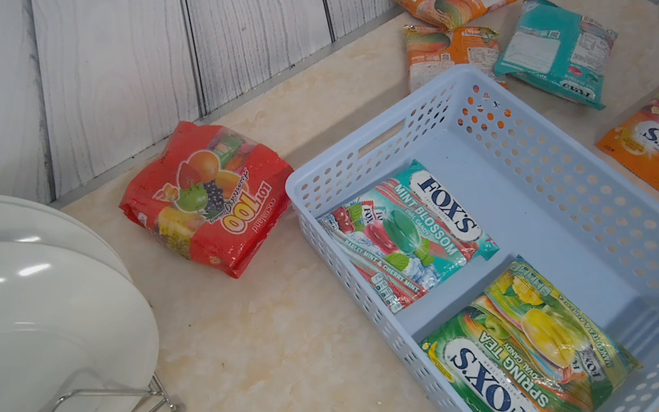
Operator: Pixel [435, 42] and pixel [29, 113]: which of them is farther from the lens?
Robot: Pixel [435, 42] is deeper.
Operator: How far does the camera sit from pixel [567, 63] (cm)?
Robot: Close to 49.8 centimeters.
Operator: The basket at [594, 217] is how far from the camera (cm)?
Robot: I'd say 37.9 centimeters.
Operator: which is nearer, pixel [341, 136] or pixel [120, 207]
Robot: Pixel [120, 207] is nearer the lens.
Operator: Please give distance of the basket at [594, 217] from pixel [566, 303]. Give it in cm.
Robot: Just about 8.9 centimeters.
